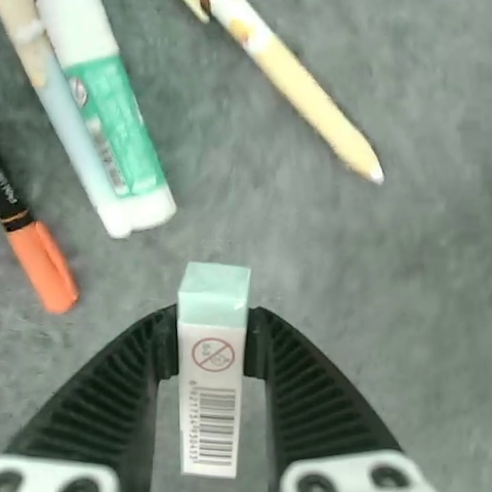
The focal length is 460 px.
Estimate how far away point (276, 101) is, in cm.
17.3
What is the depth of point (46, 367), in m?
0.222
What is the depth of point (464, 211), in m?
0.195
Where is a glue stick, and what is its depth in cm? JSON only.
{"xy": [78, 28], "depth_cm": 14.4}
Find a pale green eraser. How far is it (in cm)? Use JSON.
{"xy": [212, 292], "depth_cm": 11.5}
